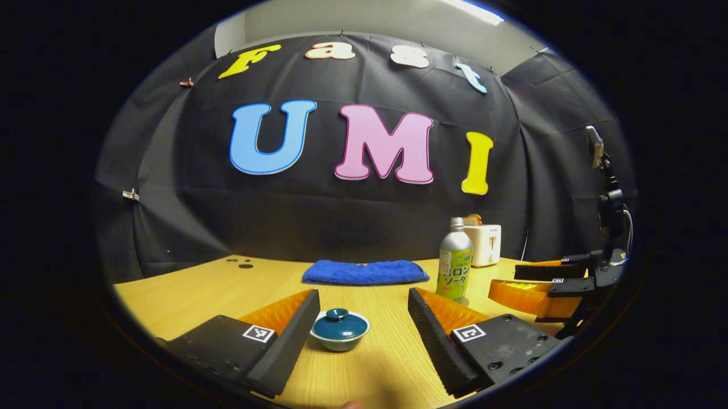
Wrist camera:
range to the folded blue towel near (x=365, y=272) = 0.495 meters
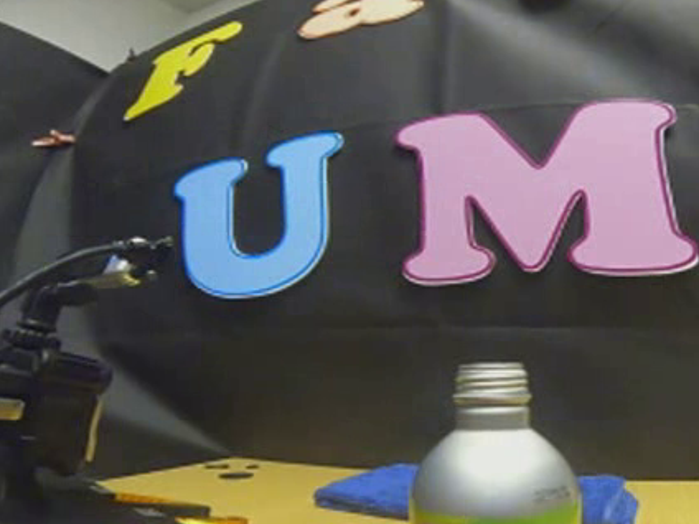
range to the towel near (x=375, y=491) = 0.550 meters
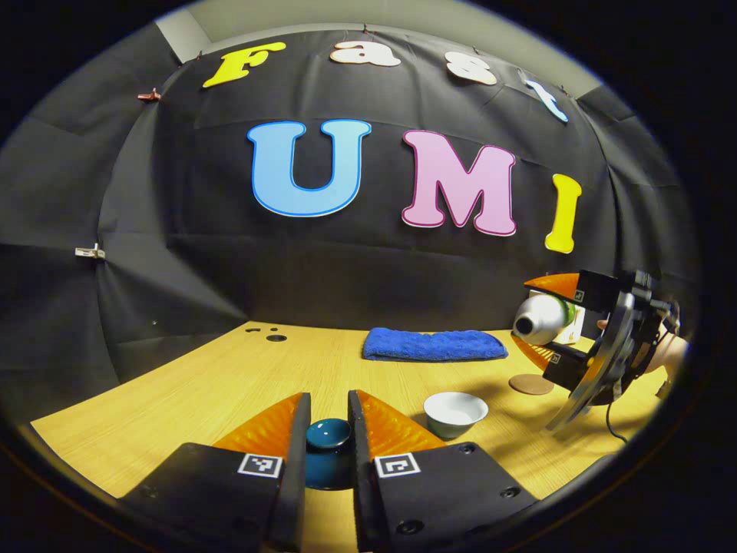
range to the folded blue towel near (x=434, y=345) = 0.564 meters
